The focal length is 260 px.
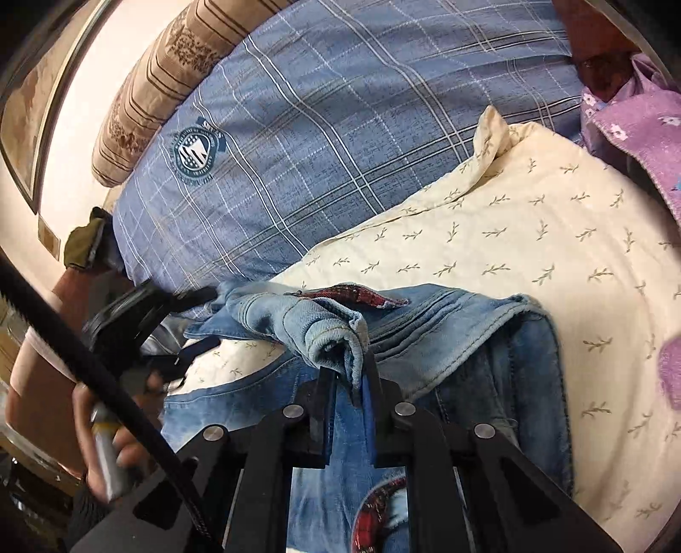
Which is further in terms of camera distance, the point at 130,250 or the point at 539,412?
the point at 130,250

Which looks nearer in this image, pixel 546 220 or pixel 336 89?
pixel 546 220

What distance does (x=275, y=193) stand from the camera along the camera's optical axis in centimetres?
41.6

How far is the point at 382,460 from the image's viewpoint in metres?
0.064

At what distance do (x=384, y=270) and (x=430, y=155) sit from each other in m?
0.185

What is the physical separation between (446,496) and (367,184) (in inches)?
15.37

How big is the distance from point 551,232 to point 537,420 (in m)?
0.177

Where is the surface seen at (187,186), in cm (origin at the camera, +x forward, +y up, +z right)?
(44.1, 21.6, -32.1)

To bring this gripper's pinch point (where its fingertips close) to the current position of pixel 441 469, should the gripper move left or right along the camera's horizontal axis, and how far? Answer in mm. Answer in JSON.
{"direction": "right", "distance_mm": 24}

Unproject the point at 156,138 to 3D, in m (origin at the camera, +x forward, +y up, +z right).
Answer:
(0.408, 0.351, -0.428)

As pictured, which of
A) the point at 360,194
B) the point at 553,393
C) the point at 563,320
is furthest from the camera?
the point at 360,194

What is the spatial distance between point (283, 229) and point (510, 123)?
403 mm

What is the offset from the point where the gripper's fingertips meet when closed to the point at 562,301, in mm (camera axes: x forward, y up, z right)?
(25, 28, 174)

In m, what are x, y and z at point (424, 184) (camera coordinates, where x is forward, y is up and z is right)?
(0.349, 0.157, 0.119)

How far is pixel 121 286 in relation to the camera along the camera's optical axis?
0.655 m

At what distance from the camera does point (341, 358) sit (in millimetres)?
114

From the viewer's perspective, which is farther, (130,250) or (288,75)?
(130,250)

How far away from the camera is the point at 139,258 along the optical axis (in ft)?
1.888

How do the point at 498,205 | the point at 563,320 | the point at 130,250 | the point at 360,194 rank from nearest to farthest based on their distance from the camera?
1. the point at 563,320
2. the point at 498,205
3. the point at 360,194
4. the point at 130,250

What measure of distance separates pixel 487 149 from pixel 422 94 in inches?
4.71

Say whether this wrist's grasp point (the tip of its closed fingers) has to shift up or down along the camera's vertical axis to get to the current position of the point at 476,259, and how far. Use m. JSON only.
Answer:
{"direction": "up", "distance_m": 0.069}

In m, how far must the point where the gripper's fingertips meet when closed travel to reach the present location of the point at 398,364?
0.032

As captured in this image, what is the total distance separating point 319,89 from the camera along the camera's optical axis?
0.961 feet

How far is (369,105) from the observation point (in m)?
0.297

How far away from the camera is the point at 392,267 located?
30.4 cm

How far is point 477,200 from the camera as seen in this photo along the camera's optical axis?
0.889ft

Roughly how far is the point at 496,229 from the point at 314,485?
0.292 metres
